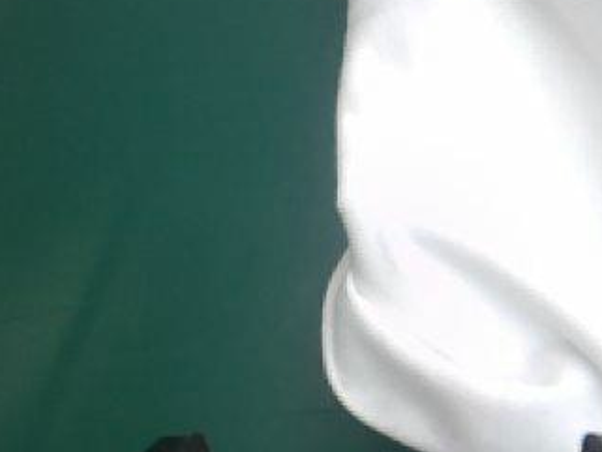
| closer one (the spot at (45, 117), the spot at (496, 361)) | The spot at (496, 361) |
| line length the spot at (120, 357) to the spot at (496, 361) | 8.7 cm |
| the spot at (385, 319) camera distance | 19.3 cm |
| depth to the spot at (529, 53) | 20.0 cm |
| the spot at (511, 332) / the spot at (529, 53) distance | 6.1 cm |
